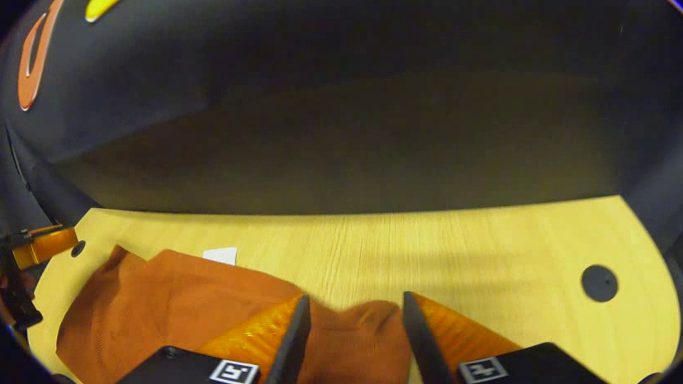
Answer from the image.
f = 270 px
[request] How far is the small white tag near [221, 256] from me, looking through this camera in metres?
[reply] 0.302
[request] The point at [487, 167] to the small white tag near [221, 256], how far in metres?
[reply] 0.328
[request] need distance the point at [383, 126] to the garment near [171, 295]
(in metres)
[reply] 0.317
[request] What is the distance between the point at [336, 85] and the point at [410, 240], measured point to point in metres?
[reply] 0.193
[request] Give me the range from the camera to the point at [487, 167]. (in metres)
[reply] 0.238
